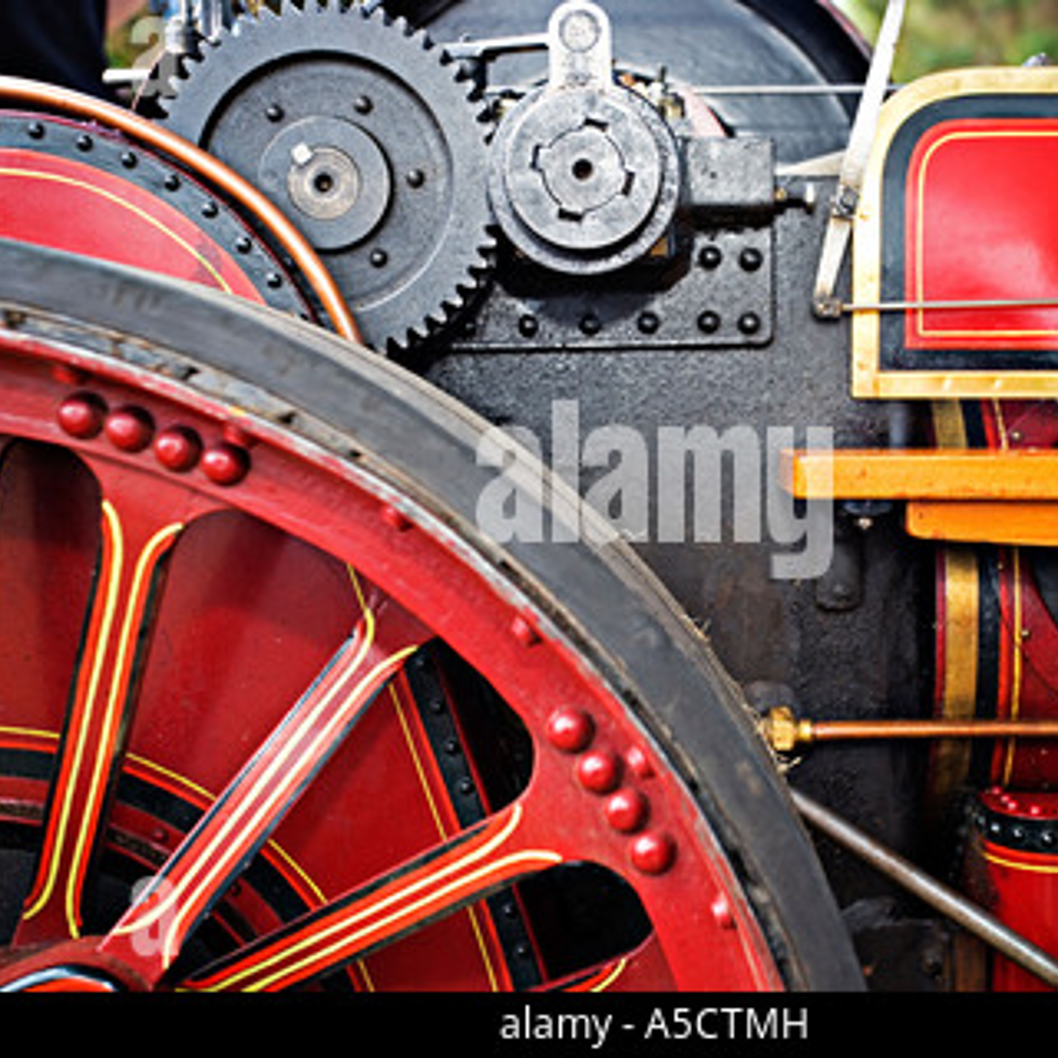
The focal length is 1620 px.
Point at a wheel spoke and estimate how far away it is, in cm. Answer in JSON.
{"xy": [97, 712], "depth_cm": 156.6}
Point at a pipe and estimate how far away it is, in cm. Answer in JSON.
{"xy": [940, 897], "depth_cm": 187.0}
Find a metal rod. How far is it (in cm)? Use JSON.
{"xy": [801, 729], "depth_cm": 193.1}
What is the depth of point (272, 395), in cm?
143.7
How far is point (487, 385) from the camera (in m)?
1.96
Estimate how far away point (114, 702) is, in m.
1.54
